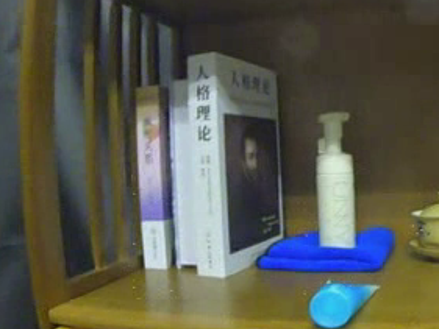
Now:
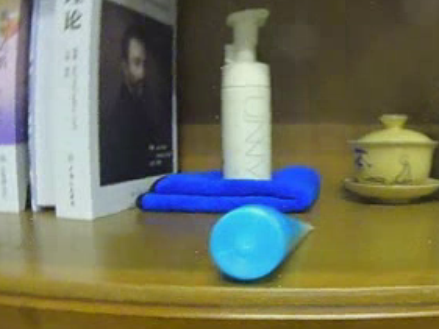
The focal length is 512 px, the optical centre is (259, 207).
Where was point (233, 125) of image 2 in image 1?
[325, 204]
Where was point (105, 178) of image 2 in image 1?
[233, 247]
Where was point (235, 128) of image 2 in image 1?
[327, 206]
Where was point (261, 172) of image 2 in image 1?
[347, 239]
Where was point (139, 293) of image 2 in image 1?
out of view
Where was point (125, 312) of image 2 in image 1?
out of view
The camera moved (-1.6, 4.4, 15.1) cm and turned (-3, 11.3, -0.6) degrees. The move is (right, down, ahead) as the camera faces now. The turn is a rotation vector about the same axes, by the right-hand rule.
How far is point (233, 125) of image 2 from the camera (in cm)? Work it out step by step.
Same point in image 1: (325, 204)
Lens distortion: too large to triangulate
Depth by eye ≈ 44.3 cm
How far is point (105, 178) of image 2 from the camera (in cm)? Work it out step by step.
Same point in image 1: (233, 247)
Lens distortion: too large to triangulate
Depth by eye ≈ 38.4 cm
